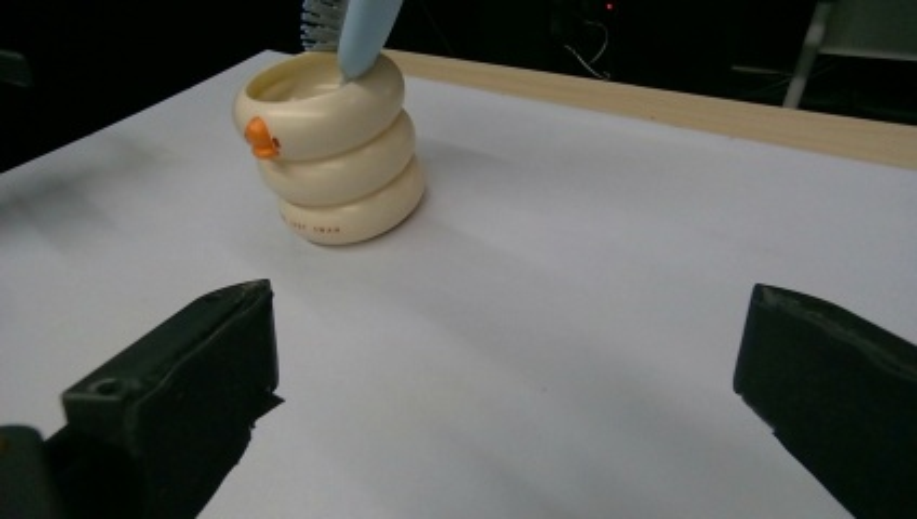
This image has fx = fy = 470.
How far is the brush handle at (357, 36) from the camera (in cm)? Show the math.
Actual size: about 2.2 cm
Opposite edges: (343, 32), (384, 44)
Size in the image = sqrt((384 - 343)^2 + (44 - 32)^2) = 43 px
Depth = focal length * actual size / size in the image = 470 * 2.2 / 43 = 24.0 cm
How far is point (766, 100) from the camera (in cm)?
150.2
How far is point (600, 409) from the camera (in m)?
0.205
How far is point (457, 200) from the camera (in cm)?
33.0
